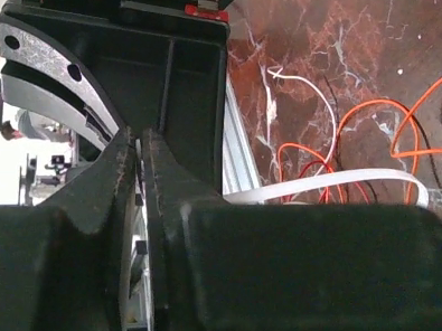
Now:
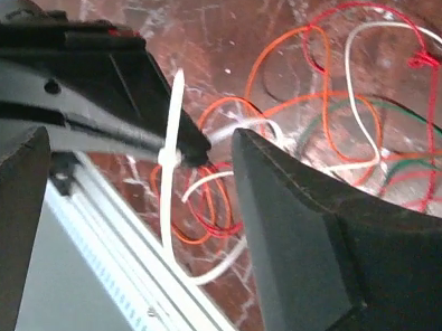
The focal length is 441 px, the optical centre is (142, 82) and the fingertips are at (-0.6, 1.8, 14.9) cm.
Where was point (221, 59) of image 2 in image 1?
[397, 52]
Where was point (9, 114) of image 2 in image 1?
[40, 83]
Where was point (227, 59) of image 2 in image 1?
[405, 56]
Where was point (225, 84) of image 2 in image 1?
[391, 86]
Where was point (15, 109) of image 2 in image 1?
[45, 79]
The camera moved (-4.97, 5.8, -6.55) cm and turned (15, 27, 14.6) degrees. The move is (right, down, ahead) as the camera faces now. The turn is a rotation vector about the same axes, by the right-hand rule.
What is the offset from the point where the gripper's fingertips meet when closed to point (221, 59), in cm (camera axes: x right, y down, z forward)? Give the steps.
Match in image 1: (397, 52)
Lens distortion: small
Without the rotation = (397, 52) rotated by (-15, -27, -14.6) degrees = (167, 135)
Disparity in y = 135 - 59 = 76 px
Pixels from centre = 135 - 82 = 53 px
Depth = (focal length * move down - pixels from centre * move ahead) / disparity = (441 * 5.8 - 53 * (-6.55)) / 76 = (2557.8 - (-347.15)) / 76 = 2904.95 / 76 = 38.2 cm
Right of the camera = (x - centre x) * depth / focal length = (221 - 142) * 38.2 / 441 = 6.8 cm
Down from the camera = (y - centre y) * depth / focal length = (59 - 82) * 38.2 / 441 = -2.0 cm
Offset = (right, down, depth) - fingertips = (6.8, -2.0, 38.2) - (-0.6, 1.8, 14.9) = (7.4, -3.8, 23.3) cm
Between the fingers? no
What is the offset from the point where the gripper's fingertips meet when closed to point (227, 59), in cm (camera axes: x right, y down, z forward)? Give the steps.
Match in image 1: (405, 56)
Lens distortion: small
Without the rotation = (405, 56) rotated by (-15, -27, -14.6) degrees = (174, 136)
Disparity in y = 136 - 59 = 77 px
Pixels from centre = 136 - 82 = 54 px
Depth = (focal length * move down - pixels from centre * move ahead) / disparity = (441 * 5.8 - 54 * (-6.55)) / 77 = (2557.8 - (-353.7)) / 77 = 2911.5 / 77 = 37.8 cm
Right of the camera = (x - centre x) * depth / focal length = (227 - 142) * 37.8 / 441 = 7.3 cm
Down from the camera = (y - centre y) * depth / focal length = (59 - 82) * 37.8 / 441 = -2.0 cm
Offset = (right, down, depth) - fingertips = (7.3, -2.0, 37.8) - (-0.6, 1.8, 14.9) = (7.9, -3.8, 22.9) cm
Between the fingers? no
